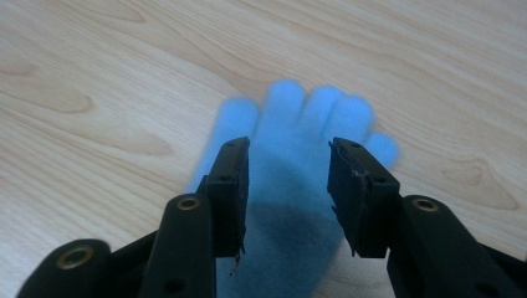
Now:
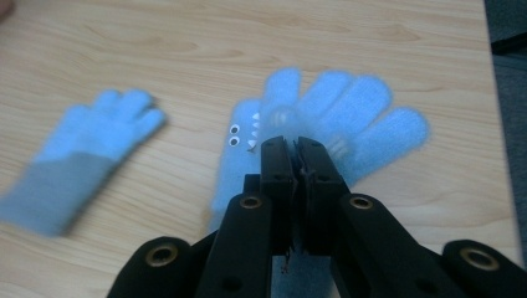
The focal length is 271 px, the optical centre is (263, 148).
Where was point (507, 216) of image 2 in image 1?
out of view
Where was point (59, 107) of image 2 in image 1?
out of view
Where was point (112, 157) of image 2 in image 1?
out of view
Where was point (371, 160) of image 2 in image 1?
out of view
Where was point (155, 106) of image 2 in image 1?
out of view
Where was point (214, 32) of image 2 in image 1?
[136, 84]
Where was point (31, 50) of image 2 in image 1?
out of view
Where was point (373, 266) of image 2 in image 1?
on the gripper
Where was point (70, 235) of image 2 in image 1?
out of view
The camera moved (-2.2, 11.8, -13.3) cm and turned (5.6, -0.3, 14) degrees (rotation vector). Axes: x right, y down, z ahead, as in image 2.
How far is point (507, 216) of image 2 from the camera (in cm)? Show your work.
Match in image 1: out of view, so can't triangulate
Depth ≈ 17.6 cm
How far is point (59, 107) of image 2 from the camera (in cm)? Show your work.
Match in image 1: out of view, so can't triangulate
Depth ≈ 24.3 cm
